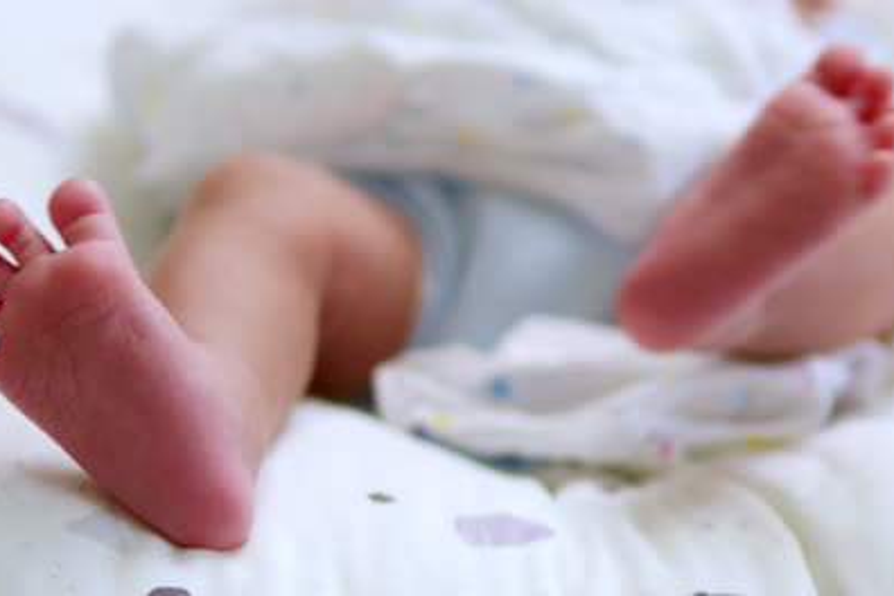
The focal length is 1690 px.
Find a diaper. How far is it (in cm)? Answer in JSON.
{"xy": [500, 258], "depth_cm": 42.7}
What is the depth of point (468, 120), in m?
0.431
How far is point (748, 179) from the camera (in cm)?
36.8
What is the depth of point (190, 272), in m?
0.352
